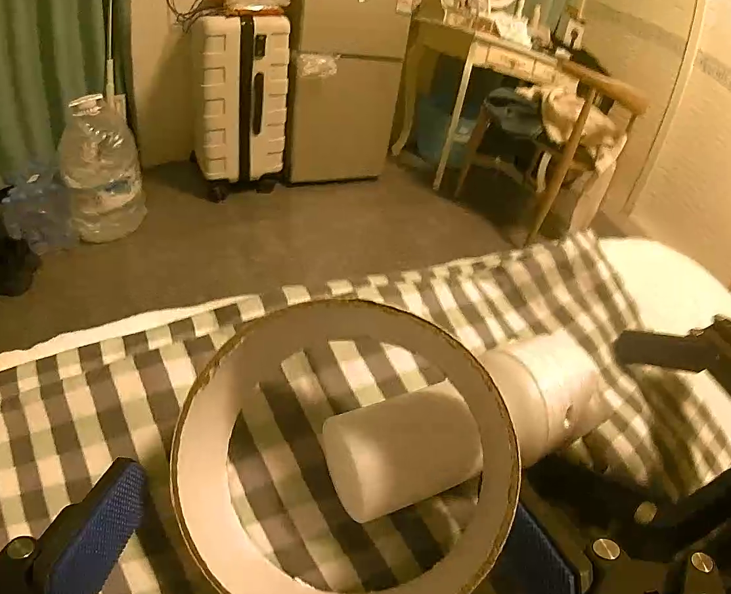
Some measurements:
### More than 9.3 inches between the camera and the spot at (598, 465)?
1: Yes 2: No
2

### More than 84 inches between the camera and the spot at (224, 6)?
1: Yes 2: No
2

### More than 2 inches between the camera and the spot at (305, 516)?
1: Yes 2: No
1

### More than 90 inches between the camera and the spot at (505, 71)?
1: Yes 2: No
2

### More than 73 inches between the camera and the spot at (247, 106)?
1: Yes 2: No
2

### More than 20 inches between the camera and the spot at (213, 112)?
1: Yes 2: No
1

